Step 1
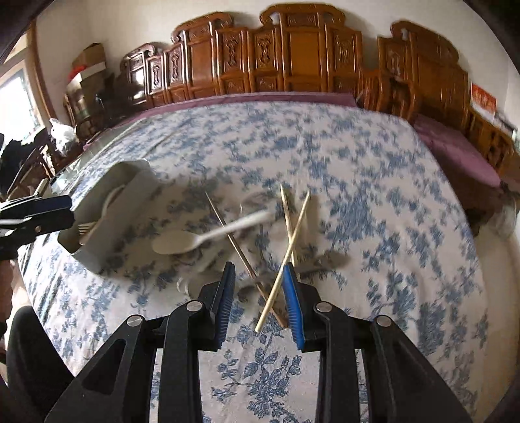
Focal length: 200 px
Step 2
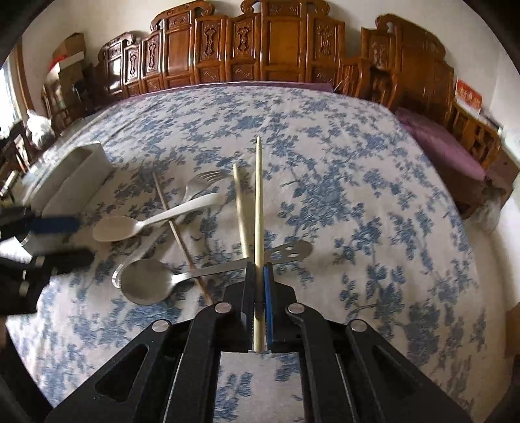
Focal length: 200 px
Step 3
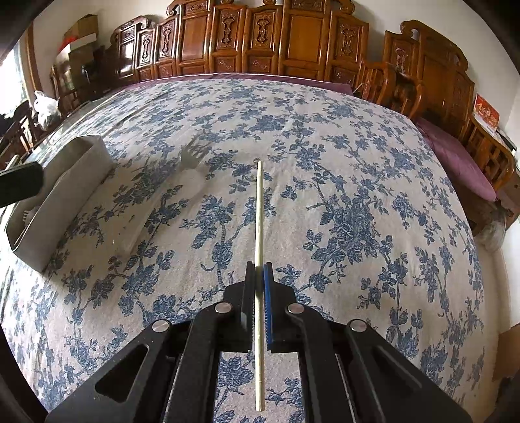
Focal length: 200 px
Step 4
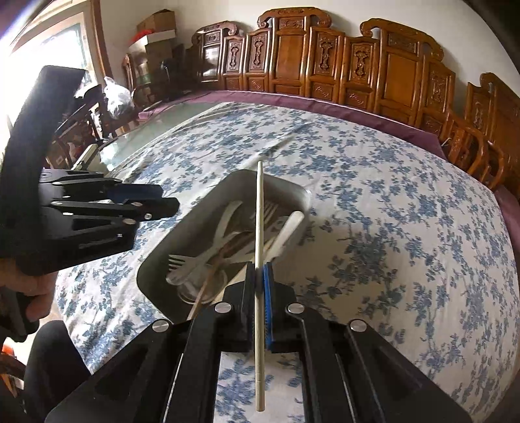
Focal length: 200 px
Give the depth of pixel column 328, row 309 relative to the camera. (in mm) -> 196
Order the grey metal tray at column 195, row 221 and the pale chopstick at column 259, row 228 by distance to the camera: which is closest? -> pale chopstick
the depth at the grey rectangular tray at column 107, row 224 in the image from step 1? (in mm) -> 229
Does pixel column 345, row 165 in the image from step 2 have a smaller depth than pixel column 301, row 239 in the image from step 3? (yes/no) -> No.
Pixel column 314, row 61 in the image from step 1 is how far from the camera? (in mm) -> 876
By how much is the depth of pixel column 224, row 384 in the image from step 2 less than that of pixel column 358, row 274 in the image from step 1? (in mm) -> 87
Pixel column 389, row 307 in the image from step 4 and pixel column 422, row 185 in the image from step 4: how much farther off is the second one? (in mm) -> 133
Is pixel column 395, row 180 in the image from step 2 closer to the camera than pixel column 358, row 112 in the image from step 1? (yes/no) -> Yes.
